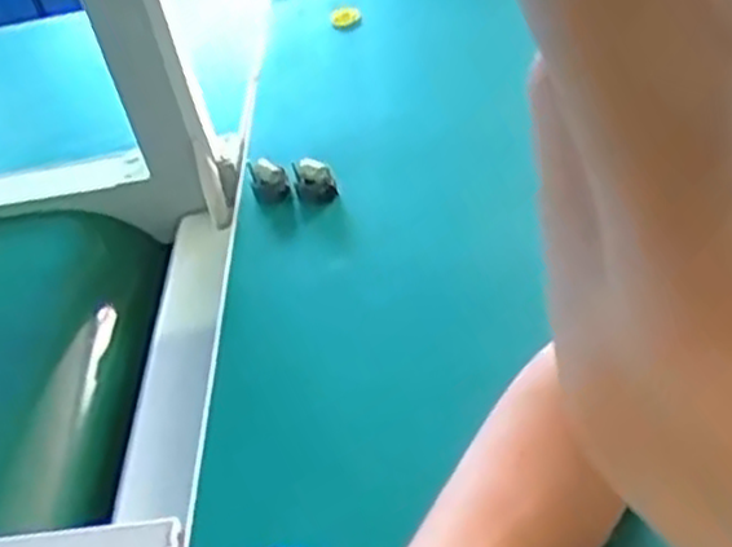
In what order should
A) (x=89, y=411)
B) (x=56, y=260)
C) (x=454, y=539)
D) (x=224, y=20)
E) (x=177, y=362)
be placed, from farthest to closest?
(x=224, y=20), (x=56, y=260), (x=89, y=411), (x=177, y=362), (x=454, y=539)

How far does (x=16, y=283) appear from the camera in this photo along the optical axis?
29.17 inches

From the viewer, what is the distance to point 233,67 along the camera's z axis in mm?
1057

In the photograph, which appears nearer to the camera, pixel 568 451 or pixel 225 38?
pixel 568 451

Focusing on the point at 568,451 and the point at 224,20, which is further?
the point at 224,20

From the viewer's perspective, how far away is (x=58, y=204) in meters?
0.69

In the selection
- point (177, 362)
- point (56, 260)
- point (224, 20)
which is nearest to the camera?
point (177, 362)

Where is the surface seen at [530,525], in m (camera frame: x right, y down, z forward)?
(0.061, 0.094, 0.350)

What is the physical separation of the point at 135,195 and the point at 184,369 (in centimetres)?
18.7

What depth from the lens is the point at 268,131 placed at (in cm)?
69.9

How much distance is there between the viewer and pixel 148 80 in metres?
0.69

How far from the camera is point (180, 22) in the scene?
909mm

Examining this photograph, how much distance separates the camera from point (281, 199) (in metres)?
0.64

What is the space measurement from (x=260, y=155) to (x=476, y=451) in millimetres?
354

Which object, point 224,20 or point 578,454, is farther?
point 224,20

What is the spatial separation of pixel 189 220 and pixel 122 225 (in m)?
0.07

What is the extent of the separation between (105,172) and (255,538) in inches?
13.56

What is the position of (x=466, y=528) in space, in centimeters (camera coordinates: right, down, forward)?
(3.7, 9.5, 35.1)

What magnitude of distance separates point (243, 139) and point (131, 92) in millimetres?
86

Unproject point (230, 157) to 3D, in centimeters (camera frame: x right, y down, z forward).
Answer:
(-9.8, -8.4, 69.0)

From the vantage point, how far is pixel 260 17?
1.04 m

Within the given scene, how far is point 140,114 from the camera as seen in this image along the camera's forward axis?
2.287ft

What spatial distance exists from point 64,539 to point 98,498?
0.717ft
